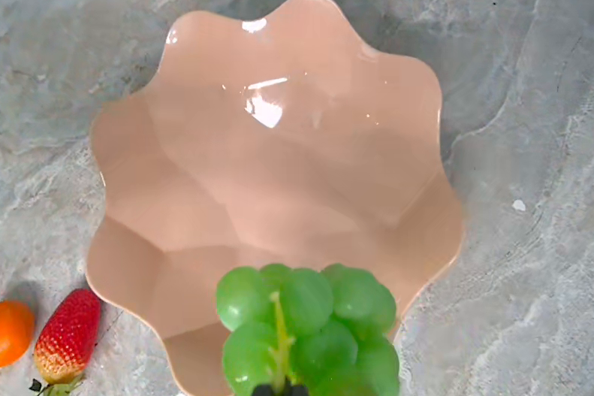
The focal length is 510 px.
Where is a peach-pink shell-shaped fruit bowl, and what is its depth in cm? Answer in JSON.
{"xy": [273, 152], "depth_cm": 40.0}
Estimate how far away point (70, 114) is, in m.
0.436
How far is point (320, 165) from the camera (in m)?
0.390
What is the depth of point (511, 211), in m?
0.363
